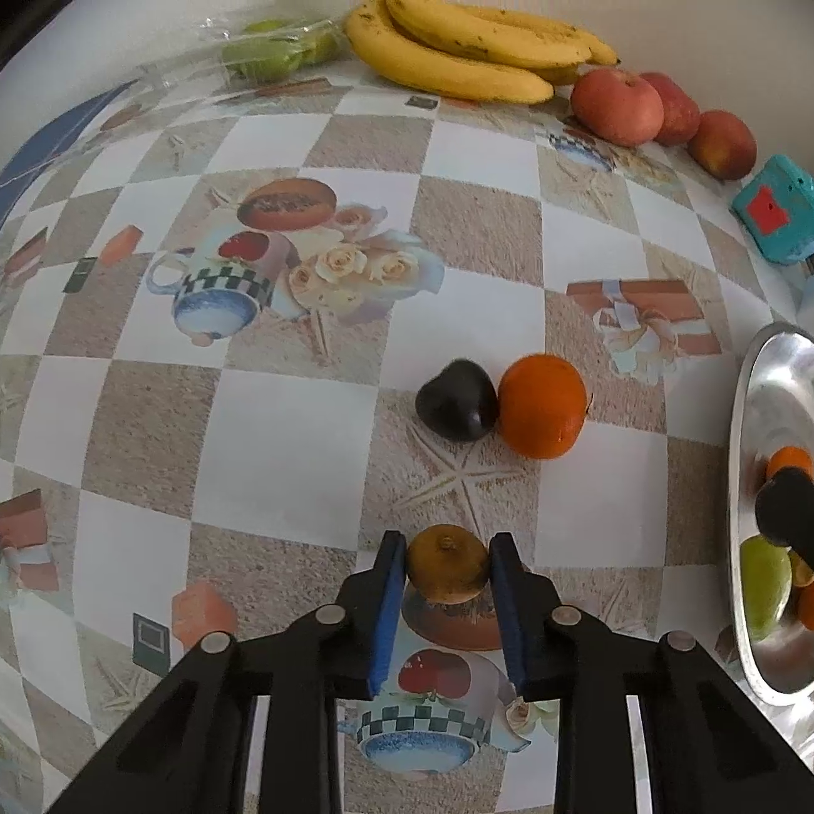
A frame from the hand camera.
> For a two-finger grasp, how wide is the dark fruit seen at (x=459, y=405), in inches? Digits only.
1.0
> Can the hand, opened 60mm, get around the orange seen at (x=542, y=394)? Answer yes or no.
Yes.
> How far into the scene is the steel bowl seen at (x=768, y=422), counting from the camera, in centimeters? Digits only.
17.6
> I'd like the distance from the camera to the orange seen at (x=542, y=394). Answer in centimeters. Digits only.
11.9
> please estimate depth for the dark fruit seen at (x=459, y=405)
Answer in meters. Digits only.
0.125
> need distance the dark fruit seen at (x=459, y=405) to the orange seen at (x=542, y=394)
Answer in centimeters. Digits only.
2.7
